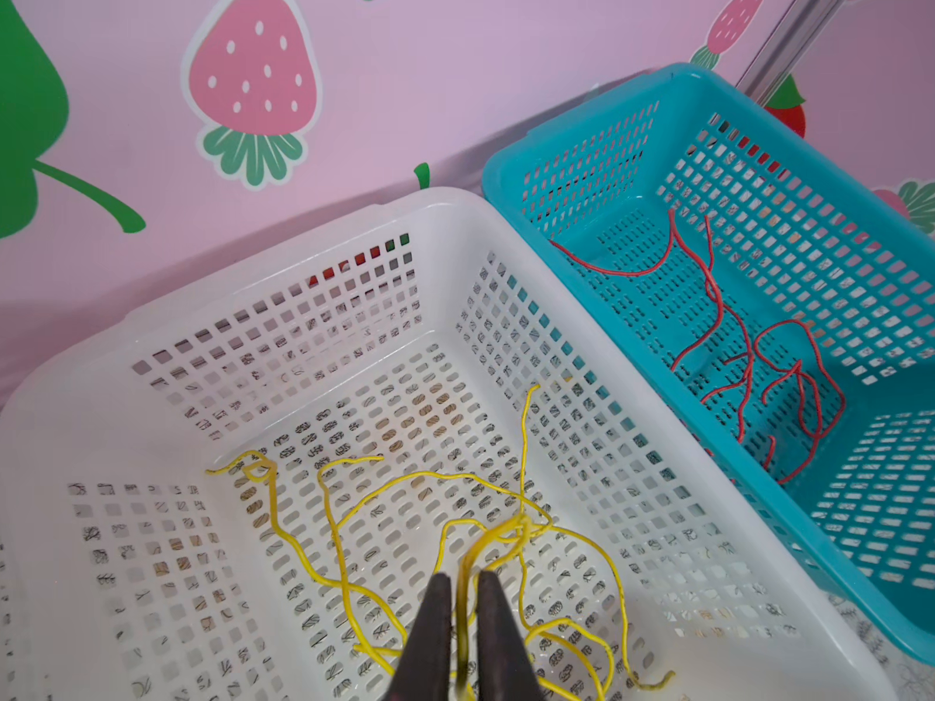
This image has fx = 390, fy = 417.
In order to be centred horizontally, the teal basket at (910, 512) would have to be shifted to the left.
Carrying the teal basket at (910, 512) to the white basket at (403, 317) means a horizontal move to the left in the frame.
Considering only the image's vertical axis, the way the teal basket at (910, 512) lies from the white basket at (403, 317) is down.
